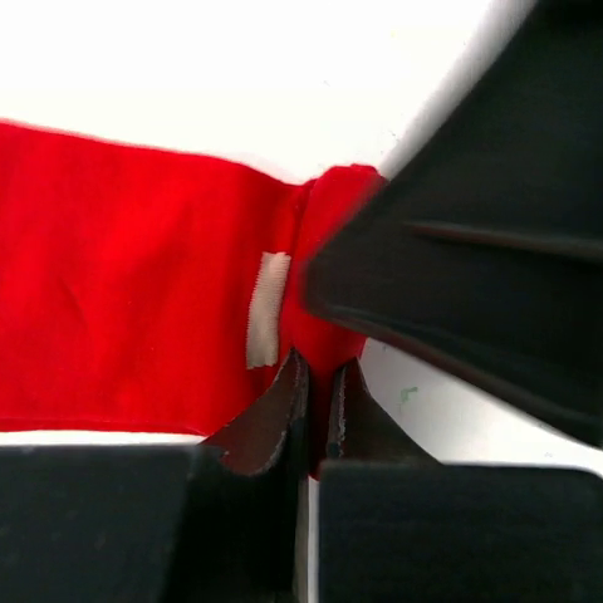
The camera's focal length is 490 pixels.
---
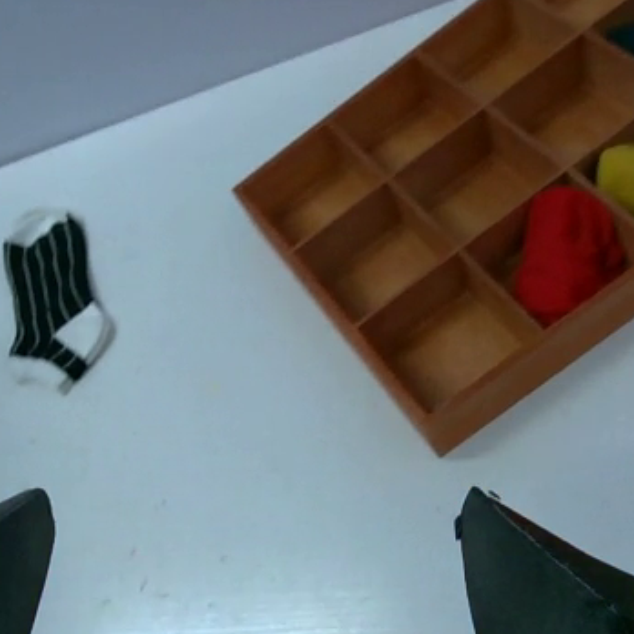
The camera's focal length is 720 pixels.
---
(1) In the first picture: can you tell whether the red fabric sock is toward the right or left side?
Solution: left
